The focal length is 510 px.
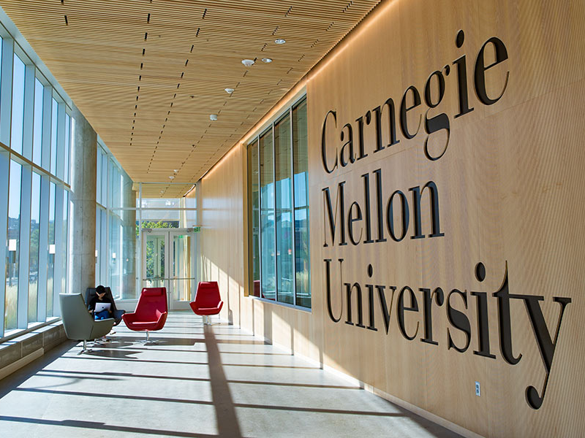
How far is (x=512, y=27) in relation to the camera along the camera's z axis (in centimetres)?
363

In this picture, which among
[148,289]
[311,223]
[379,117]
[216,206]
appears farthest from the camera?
[216,206]

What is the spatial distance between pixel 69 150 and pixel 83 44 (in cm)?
581

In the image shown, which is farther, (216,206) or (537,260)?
(216,206)

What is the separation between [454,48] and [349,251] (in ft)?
8.86

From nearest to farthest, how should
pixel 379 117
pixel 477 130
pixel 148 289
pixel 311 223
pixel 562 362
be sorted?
pixel 562 362, pixel 477 130, pixel 379 117, pixel 311 223, pixel 148 289

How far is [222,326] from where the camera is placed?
11.9m

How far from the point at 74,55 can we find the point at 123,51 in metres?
0.63

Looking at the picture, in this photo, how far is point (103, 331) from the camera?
28.8 ft

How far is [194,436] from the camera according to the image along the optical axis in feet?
13.9

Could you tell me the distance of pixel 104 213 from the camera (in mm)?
14798

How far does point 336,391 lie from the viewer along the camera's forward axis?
18.6 feet

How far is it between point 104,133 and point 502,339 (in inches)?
337

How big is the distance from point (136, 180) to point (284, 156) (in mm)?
8914

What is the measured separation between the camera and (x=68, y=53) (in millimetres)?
6122

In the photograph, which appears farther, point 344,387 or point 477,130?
point 344,387

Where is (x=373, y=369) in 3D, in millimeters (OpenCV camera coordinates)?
(874, 1627, 5533)

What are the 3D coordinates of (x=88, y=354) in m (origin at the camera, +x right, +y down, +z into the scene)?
(-3.40, 2.25, 8.41)

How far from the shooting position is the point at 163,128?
9838 mm

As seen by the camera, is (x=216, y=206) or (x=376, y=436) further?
(x=216, y=206)

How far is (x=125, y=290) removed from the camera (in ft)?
51.1

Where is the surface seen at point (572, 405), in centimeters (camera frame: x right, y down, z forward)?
(173, 115, 318)

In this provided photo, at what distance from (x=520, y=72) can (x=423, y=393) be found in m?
2.85
